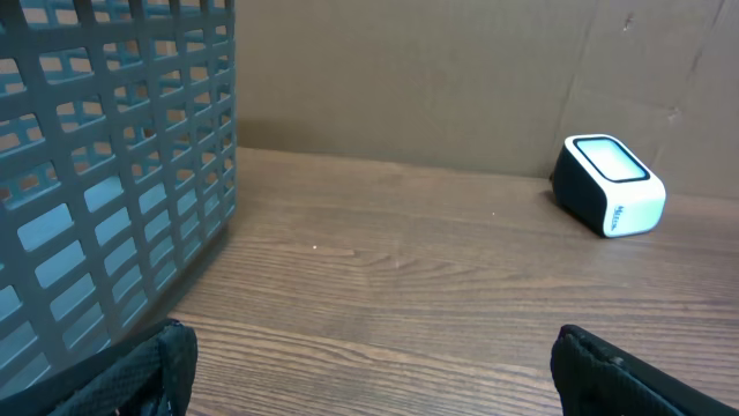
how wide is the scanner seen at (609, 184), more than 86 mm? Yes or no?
Yes
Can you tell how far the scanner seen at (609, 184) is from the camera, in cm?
43.6 cm
